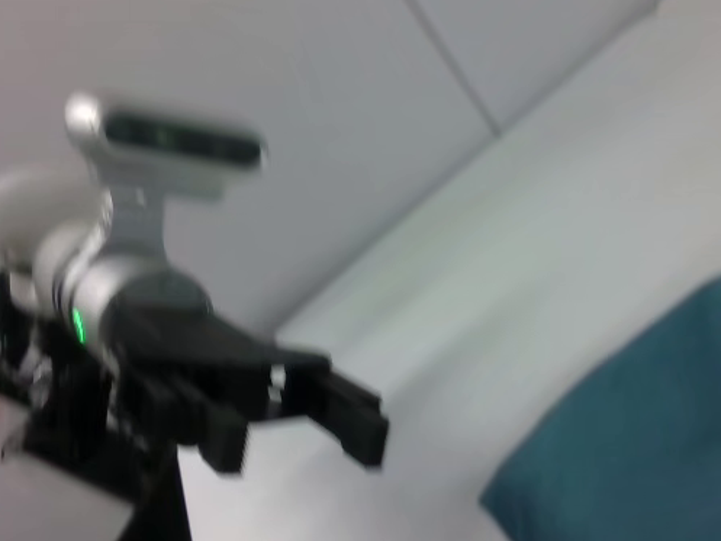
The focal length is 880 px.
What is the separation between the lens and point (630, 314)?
1.521 ft

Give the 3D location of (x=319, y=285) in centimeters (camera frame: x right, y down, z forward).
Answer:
(-4.0, 1.4, 87.3)

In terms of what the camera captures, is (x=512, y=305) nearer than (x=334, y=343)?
Yes

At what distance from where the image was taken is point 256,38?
0.815m

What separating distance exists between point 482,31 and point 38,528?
1.262m

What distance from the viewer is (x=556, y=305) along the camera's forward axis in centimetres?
52.5

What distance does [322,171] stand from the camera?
85.5 centimetres

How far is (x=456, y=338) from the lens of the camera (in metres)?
0.579

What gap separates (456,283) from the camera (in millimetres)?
653

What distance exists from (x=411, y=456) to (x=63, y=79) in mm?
495

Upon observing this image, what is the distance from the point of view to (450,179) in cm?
87.8

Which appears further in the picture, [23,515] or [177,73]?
[23,515]

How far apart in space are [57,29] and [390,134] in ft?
1.035

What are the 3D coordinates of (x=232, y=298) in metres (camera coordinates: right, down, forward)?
(-0.124, 0.027, 0.862)

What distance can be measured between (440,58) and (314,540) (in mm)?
517

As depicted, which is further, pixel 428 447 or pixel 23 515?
pixel 23 515

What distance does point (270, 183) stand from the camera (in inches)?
33.31
